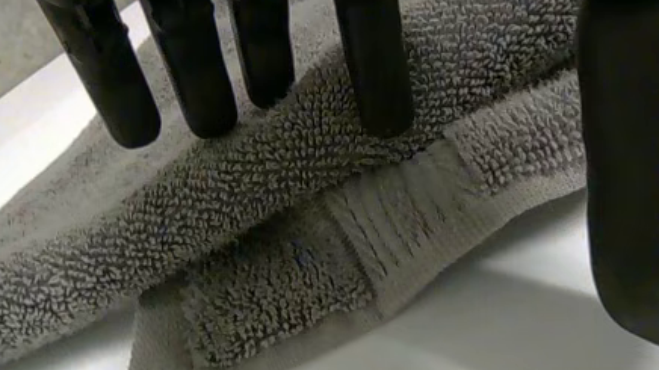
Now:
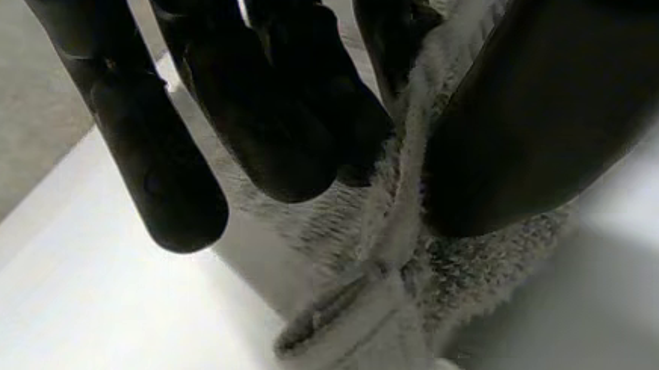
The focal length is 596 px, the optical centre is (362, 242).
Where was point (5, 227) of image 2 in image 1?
out of view
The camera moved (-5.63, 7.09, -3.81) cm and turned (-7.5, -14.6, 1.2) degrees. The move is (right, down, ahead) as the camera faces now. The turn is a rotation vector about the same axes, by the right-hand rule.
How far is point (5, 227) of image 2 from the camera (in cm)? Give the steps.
Match in image 1: out of view, so can't triangulate
Depth by eye ≈ 55.7 cm
